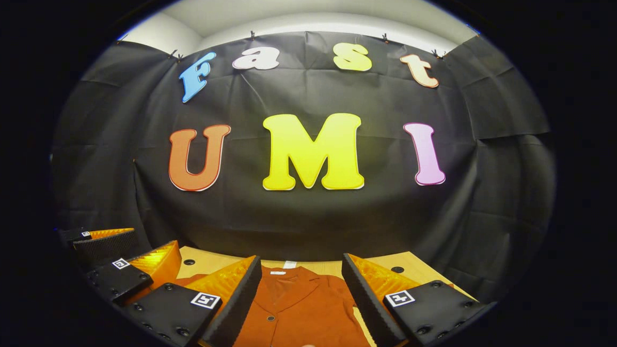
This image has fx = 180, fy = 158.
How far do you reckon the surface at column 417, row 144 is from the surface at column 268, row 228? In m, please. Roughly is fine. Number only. 0.73
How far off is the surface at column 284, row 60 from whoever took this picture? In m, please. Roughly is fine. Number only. 0.66
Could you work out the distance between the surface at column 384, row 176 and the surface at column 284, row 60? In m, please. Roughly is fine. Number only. 0.75
